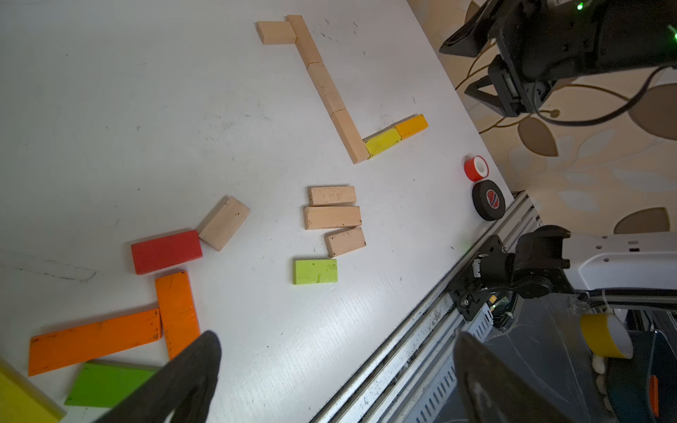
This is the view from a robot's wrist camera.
Only counting the approach direction, the light green block is forward of the fingertip plane by 18 centimeters.
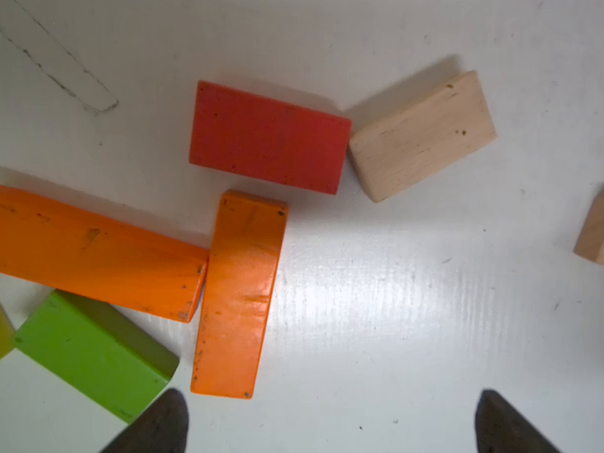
Only counting the approach direction, the short pale block is forward of the fingertip plane by 7 centimeters.
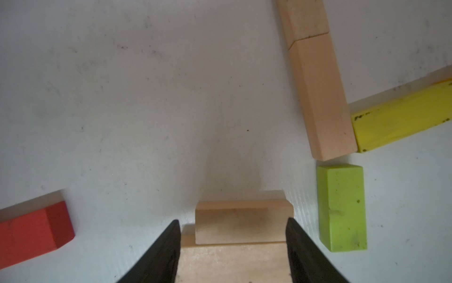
Only counting the approach direction, the yellow plank is forward of the fingertip plane by 6 centimeters.
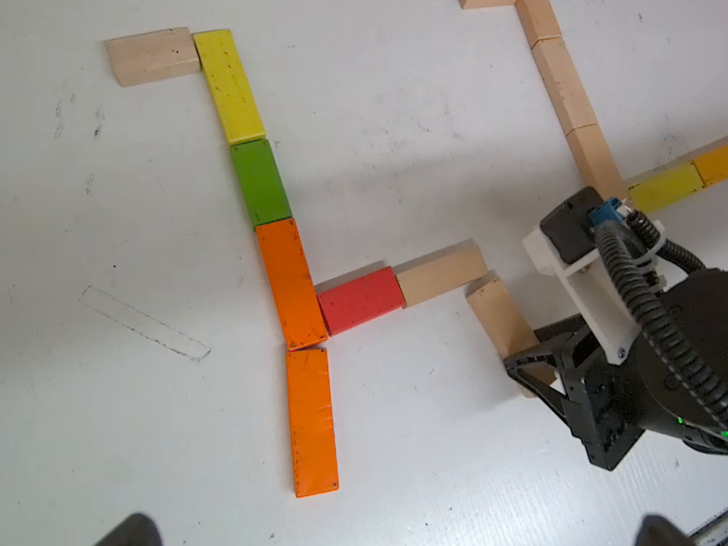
Only counting the approach direction, the orange leg is forward of the fingertip plane by 18 centimeters.
